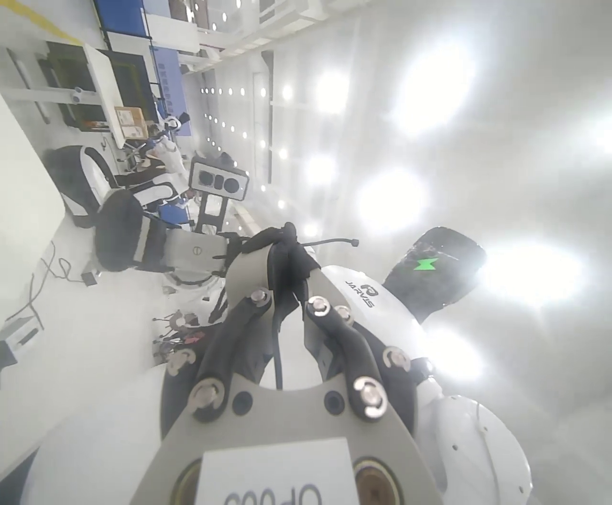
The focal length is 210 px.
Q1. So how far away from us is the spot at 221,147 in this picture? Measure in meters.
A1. Depth: 7.33m.

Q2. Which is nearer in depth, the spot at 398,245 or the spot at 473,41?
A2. That would be the spot at 473,41.

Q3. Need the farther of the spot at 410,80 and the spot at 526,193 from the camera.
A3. The spot at 410,80 is more distant.

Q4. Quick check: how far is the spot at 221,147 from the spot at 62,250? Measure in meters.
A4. It comes to 6.69m.

